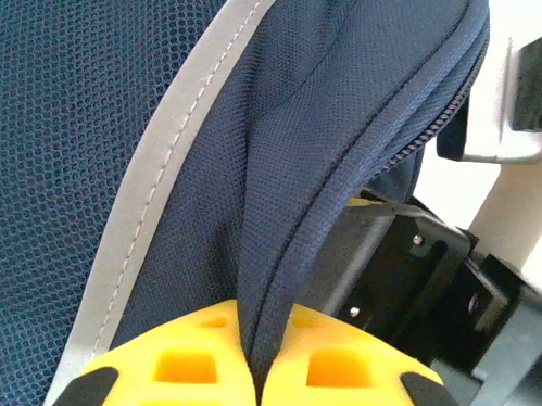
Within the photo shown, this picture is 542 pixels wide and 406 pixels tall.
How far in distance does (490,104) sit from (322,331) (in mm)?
88

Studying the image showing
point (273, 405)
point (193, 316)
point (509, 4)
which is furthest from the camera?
point (509, 4)

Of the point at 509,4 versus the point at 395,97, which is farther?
the point at 509,4

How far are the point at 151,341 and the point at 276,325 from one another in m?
0.022

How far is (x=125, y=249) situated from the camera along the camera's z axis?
4.28 inches

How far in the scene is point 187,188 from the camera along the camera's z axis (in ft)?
0.342

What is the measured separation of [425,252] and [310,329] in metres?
0.050

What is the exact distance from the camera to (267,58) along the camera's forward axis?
102 mm

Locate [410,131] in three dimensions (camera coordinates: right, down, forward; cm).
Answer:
(2.5, -1.3, 7.8)

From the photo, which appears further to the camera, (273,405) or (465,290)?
(465,290)

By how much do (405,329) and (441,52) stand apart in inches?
2.98

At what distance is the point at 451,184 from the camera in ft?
1.250

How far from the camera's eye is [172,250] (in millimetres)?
106

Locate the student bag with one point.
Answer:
(39, 130)

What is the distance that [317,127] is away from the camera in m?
0.081

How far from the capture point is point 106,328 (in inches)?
4.34

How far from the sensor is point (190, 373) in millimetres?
73

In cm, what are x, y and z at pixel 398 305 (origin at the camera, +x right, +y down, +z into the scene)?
(3.5, 2.8, 11.8)
